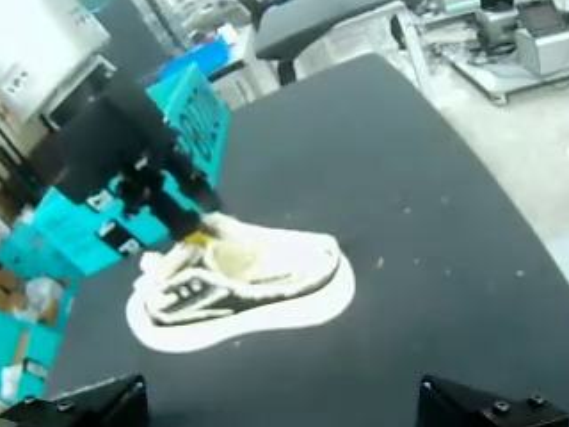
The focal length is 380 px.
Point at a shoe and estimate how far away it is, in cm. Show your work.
Pixel: (264, 269)
Endpoints: (223, 215), (248, 334)
Span in the image = √((248 − 223)² + (334 − 215)²) = 122 px
Actual span ≈ 12.1 cm
Distance from the camera = focal length × actual span ÷ span in the image = 380 × 12.1 ÷ 122 = 37.7 cm
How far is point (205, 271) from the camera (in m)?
0.32
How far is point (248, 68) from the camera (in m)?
1.41
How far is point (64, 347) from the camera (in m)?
0.52
